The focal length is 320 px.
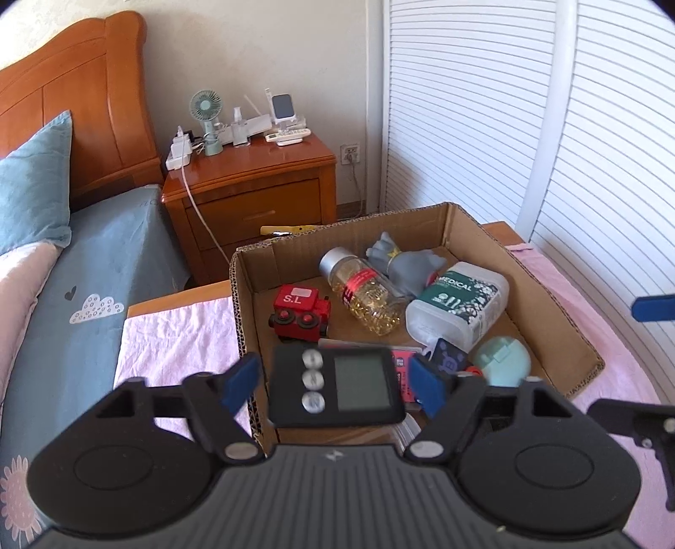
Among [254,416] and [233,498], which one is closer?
[233,498]

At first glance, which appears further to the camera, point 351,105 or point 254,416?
point 351,105

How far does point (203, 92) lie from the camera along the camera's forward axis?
2.467ft

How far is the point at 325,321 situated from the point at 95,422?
0.225 m

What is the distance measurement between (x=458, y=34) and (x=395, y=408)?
89.0cm

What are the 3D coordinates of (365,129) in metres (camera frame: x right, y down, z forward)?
(0.133, -0.635, 1.188)

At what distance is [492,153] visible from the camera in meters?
0.666

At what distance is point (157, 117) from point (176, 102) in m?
0.081

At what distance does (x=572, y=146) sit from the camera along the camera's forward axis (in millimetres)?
413

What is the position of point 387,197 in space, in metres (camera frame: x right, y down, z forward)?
(0.235, -0.377, 1.333)

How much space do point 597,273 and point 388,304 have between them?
47.8 centimetres

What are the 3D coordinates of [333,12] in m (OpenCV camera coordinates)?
(0.000, -0.968, 0.818)

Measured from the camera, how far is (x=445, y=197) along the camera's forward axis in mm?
935

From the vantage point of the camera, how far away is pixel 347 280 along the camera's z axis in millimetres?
286

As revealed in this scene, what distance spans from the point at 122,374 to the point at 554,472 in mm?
361

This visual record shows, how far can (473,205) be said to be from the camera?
0.812m

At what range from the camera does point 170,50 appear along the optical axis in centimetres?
72.5

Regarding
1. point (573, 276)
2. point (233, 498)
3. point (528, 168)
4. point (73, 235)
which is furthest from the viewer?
point (73, 235)

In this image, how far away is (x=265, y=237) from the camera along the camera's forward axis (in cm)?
90.6

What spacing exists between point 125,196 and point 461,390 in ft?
3.239

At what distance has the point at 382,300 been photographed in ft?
0.881

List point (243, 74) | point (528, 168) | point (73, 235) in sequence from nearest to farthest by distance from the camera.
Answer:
point (528, 168)
point (73, 235)
point (243, 74)

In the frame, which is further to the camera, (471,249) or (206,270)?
(206,270)
